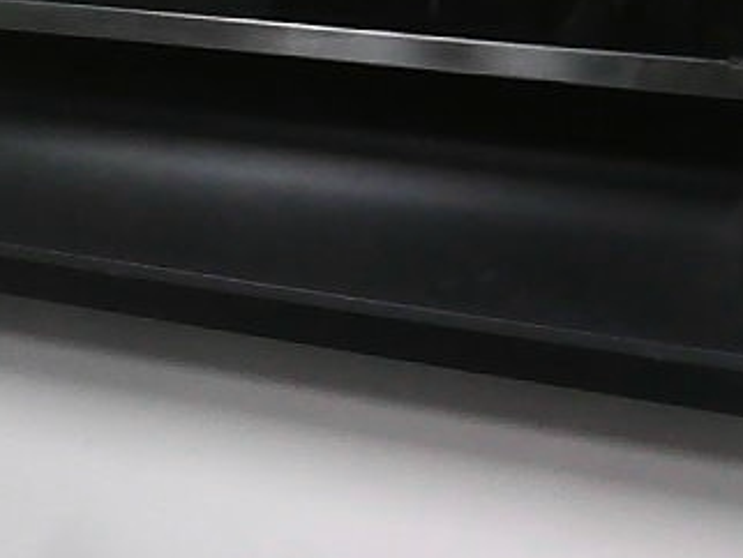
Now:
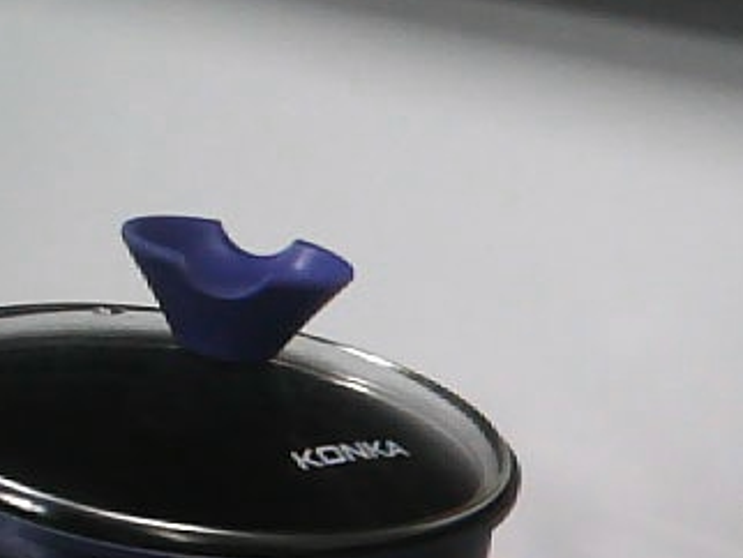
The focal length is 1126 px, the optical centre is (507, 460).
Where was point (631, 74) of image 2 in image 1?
[350, 434]
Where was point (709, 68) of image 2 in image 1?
[419, 429]
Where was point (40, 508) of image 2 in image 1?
out of view
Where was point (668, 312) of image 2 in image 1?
out of view
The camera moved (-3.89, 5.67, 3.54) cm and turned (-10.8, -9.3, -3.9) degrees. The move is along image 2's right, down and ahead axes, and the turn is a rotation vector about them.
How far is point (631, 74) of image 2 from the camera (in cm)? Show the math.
In image 1: (350, 434)
Lens distortion: small
Corrected for the turn = (350, 434) rotated by (10.8, 9.3, 3.9) degrees = (542, 214)
Shift in y = 214 − 74 = 140 px
Pixels from centre = 214 − 460 = -246 px
Depth = (focal length × move down − pixels from centre × move ahead) ÷ shift = (1126 × 5.67 − (-246) × 3.54) ÷ 140 = (6384.42 − (-870.84)) ÷ 140 = 7255.26 ÷ 140 = 51.8 cm
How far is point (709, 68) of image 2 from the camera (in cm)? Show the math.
In image 1: (419, 429)
Lens distortion: small
Corrected for the turn = (419, 429) rotated by (10.8, 9.3, 3.9) degrees = (612, 213)
Shift in y = 213 − 68 = 145 px
Pixels from centre = 213 − 460 = -247 px
Depth = (focal length × move down − pixels from centre × move ahead) ÷ shift = (1126 × 5.67 − (-247) × 3.54) ÷ 145 = (6384.42 − (-874.38)) ÷ 145 = 7258.8 ÷ 145 = 50.1 cm
